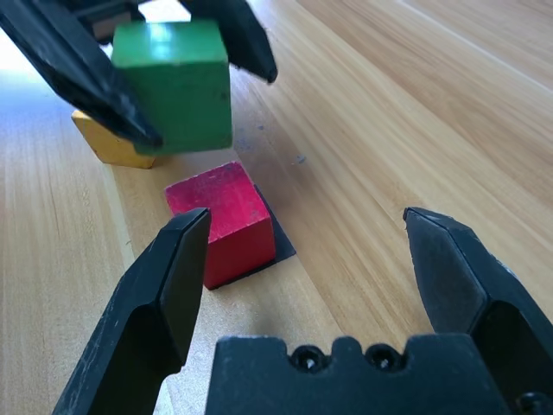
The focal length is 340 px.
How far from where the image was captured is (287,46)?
0.31 metres

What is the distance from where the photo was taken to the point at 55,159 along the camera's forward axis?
24.1cm

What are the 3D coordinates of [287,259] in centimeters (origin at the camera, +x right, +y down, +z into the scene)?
(0.8, 2.8, 17.9)

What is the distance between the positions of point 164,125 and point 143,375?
85 millimetres

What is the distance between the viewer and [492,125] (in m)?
0.22

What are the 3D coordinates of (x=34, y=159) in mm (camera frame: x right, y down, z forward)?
(-171, -34, 243)

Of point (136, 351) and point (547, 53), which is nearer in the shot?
point (136, 351)

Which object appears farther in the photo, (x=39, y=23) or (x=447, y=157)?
(x=447, y=157)

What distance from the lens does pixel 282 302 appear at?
0.540 feet

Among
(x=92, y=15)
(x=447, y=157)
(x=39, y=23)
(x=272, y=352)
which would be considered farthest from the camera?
(x=447, y=157)

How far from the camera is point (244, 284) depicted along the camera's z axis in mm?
172

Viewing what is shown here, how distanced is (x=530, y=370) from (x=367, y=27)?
1.060 feet

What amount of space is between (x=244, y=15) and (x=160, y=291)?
10.9 cm

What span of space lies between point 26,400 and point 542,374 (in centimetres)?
18.6

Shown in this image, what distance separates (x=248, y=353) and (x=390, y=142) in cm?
19.6

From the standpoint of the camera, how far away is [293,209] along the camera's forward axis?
19.8 cm

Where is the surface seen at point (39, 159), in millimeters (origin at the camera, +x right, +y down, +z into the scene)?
(-167, -34, 242)

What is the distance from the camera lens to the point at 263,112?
0.26m

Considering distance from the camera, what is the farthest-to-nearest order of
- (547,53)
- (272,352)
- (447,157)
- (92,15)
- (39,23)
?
(547,53) > (447,157) > (92,15) > (39,23) > (272,352)

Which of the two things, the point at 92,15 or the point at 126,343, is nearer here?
the point at 126,343

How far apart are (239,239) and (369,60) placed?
0.703 ft

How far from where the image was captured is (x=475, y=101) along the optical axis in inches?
9.46

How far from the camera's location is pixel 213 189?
16.2 centimetres
